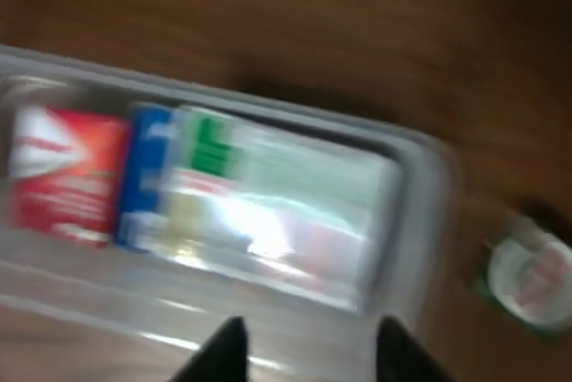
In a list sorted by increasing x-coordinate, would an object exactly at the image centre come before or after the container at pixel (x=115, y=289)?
after
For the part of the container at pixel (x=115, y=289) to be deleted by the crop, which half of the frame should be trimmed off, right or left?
left
